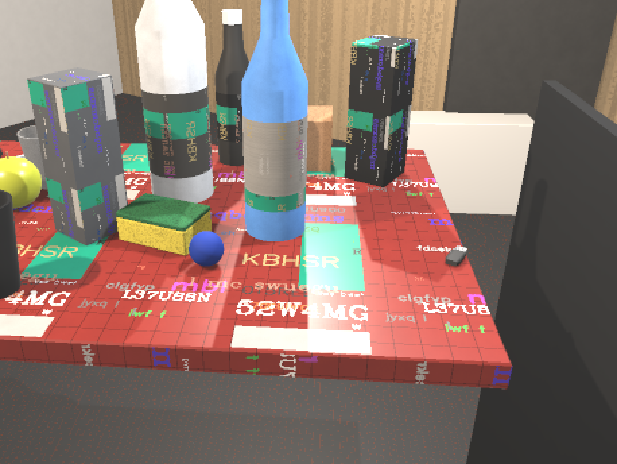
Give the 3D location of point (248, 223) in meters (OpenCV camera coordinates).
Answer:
(-0.075, -0.011, 0.741)

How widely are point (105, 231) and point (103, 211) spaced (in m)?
0.028

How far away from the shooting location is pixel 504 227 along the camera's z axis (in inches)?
112.44

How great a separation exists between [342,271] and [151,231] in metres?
0.229

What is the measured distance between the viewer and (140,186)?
0.869m

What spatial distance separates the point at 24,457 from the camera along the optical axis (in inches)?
62.30

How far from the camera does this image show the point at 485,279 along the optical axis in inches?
96.42

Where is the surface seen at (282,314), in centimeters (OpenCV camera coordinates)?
(-2.7, 8.2, 60.0)

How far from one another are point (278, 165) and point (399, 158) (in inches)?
10.88

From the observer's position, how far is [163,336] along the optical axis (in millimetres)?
564

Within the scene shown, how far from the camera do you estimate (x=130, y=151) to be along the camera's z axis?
0.997 meters

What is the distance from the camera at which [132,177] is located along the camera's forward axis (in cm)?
90.0

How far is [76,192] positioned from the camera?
67.8cm
